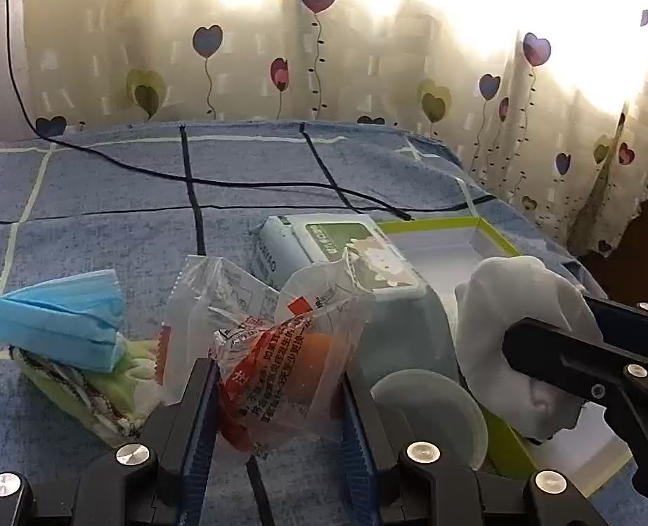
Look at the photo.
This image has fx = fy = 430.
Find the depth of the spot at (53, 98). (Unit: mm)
463mm.
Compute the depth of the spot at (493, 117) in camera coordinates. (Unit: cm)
70.1cm.
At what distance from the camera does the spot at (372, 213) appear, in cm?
46.6cm.
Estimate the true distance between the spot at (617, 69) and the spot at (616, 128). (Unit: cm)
14.2cm.
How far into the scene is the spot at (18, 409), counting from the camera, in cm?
20.2cm.
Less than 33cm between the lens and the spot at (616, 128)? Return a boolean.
False
